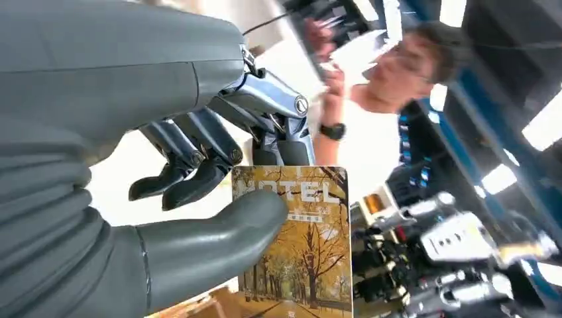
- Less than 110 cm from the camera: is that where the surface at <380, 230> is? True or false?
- false
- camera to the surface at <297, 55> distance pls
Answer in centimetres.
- It's 51.8 cm away.
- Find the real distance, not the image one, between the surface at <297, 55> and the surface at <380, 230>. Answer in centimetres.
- About 194.6 cm, straight-line.
